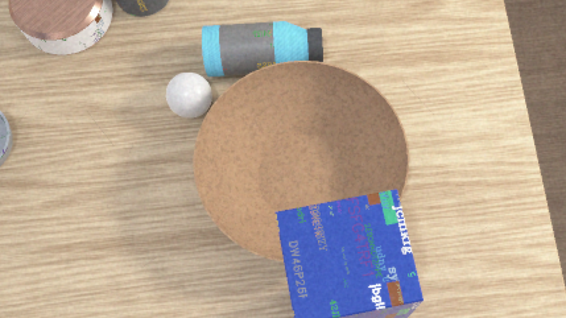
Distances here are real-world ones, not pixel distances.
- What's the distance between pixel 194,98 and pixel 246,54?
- 58 millimeters
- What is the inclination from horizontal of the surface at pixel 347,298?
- 0°
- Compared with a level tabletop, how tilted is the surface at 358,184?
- 35°
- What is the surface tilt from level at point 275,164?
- 0°
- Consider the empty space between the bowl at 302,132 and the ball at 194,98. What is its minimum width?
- 24 millimeters
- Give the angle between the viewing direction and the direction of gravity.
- 21°
